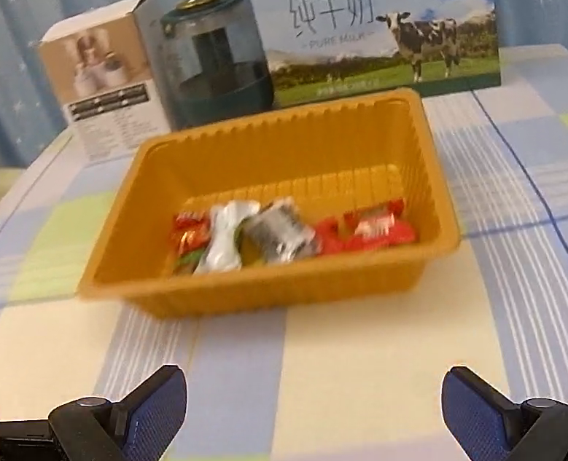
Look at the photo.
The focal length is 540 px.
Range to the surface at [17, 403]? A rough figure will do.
39 centimeters

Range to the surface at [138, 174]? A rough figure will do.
50 centimeters

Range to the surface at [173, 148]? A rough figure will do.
53 centimeters

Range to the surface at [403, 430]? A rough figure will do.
30 centimeters

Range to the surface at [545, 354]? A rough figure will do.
32 centimeters

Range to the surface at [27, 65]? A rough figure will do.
119 centimeters

